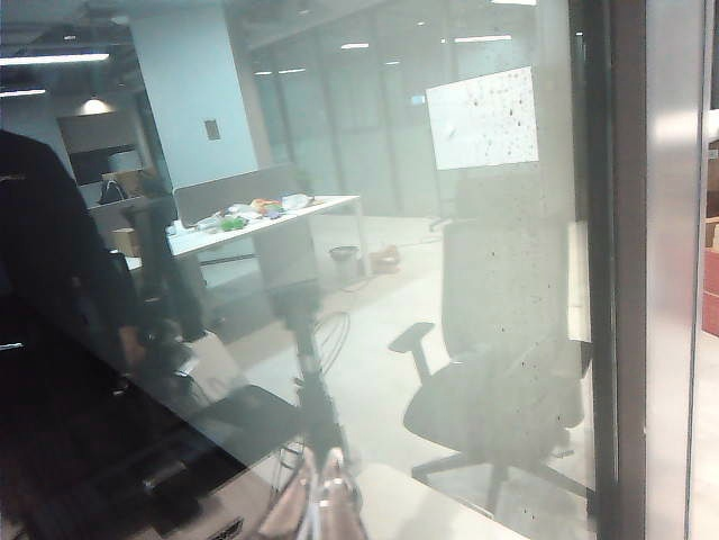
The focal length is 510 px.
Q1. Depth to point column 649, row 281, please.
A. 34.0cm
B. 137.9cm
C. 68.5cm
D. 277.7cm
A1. C

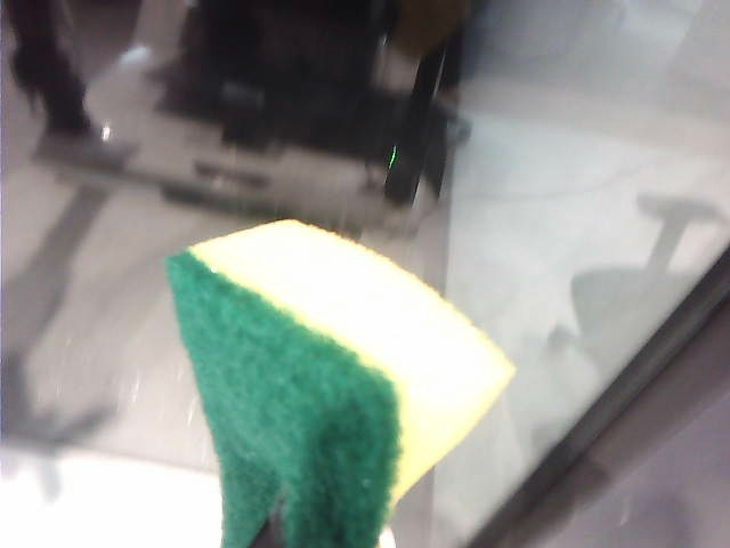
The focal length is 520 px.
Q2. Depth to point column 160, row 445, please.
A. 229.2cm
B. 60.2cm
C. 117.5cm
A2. B

